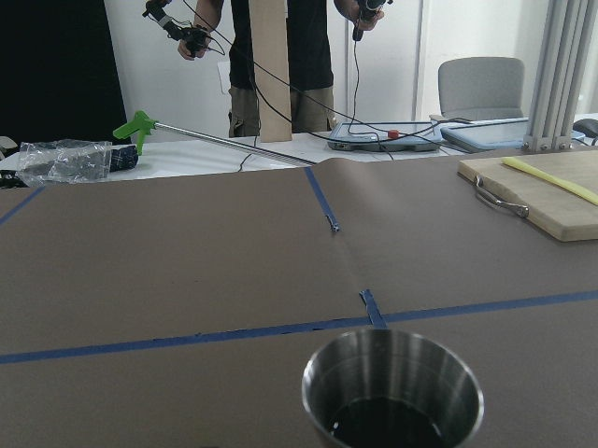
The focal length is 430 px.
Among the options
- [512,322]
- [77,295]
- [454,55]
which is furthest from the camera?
[454,55]

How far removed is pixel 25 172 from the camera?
0.862 meters

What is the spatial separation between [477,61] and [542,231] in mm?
1903

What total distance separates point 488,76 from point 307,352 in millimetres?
2167

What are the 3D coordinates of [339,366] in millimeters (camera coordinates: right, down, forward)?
(15, 51, 158)

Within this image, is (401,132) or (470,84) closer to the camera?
(401,132)

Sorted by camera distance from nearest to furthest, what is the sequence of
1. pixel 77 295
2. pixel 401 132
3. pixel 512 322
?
pixel 512 322, pixel 77 295, pixel 401 132

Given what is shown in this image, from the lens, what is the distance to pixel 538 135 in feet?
2.211

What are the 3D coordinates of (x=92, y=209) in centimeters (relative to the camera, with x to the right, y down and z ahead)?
(-26.7, -2.2, 55.9)

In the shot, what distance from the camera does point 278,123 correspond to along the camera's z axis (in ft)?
4.010

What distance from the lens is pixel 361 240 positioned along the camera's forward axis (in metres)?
0.451

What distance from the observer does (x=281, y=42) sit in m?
1.146

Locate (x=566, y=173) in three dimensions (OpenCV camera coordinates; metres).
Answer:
(0.341, -0.068, 0.553)

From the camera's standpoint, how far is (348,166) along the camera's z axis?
26.37 inches

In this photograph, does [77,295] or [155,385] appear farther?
[77,295]

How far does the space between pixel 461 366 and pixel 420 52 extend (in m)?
2.559

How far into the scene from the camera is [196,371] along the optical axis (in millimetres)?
289

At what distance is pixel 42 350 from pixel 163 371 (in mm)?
99

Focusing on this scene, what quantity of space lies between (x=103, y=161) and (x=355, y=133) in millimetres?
633

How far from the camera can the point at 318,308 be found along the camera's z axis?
34.7cm

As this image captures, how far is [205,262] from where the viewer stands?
0.422 meters

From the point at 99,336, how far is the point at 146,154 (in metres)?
0.945
